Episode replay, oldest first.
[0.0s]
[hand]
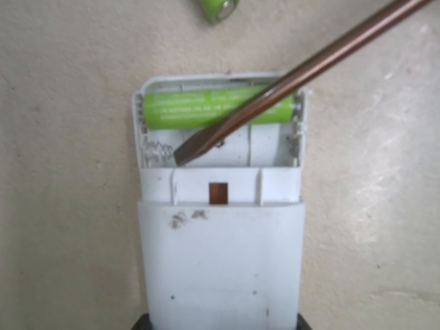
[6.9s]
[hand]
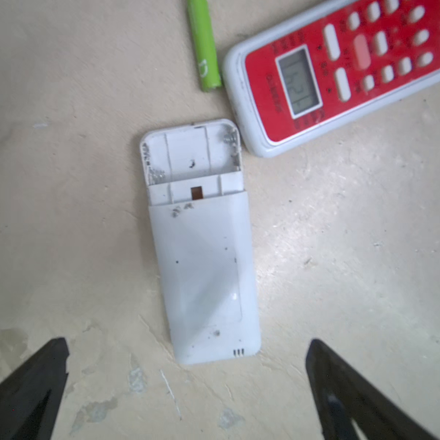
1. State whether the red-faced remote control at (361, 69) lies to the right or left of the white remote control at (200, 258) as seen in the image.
right
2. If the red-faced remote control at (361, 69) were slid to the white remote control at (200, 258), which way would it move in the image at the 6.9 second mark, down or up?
down
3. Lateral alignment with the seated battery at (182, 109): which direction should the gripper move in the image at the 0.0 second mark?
left
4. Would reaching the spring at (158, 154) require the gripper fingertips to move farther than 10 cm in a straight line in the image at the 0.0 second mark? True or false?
false
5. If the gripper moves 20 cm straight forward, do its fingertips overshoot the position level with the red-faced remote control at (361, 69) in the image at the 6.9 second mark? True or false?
true
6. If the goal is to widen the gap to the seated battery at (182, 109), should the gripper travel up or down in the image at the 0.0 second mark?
down
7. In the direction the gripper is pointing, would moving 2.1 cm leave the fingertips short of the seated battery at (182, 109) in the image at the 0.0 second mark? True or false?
false
